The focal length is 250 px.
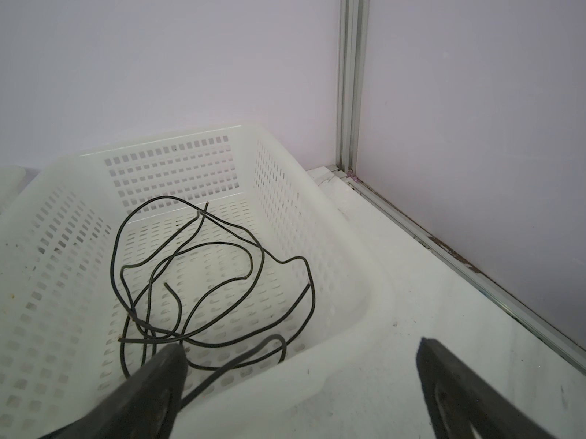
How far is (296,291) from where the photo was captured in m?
0.254

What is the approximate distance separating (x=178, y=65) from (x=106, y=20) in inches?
3.06

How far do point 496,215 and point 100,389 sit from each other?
1.381 ft

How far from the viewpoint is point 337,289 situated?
0.603 ft

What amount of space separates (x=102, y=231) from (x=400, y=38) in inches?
17.84

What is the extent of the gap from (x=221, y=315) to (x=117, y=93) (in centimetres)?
28.9

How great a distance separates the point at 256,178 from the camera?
14.62 inches

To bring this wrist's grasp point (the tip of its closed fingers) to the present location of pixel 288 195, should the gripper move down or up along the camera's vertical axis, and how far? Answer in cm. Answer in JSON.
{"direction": "up", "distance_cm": 7.2}

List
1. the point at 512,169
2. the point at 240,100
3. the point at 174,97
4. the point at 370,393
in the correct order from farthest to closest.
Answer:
the point at 240,100, the point at 174,97, the point at 512,169, the point at 370,393

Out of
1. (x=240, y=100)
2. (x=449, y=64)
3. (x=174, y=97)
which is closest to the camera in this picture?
(x=449, y=64)

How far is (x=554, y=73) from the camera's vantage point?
0.668 feet

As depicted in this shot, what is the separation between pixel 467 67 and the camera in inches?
10.34

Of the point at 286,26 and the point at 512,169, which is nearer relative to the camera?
the point at 512,169

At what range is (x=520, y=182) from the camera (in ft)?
0.824

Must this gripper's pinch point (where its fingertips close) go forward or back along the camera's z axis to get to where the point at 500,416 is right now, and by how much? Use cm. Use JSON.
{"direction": "back", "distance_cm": 3.6}

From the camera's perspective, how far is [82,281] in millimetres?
253

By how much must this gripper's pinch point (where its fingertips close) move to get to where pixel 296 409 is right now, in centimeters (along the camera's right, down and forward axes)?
(0.2, 8.8, 9.6)

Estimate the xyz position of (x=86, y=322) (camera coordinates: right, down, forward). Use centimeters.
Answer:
(-19.2, 9.0, 23.7)

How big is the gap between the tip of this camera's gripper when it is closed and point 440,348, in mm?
51

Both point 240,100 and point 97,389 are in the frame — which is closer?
point 97,389

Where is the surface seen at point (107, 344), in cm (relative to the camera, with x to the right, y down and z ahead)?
(-16.8, 10.7, 23.1)

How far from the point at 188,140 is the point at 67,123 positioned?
5.34 inches

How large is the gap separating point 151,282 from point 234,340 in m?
0.120

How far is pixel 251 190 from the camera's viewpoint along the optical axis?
1.287 ft

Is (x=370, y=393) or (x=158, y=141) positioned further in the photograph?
(x=158, y=141)

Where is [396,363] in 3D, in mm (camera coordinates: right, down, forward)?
(88, 114, 210)

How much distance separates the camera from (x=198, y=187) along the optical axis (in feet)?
1.246
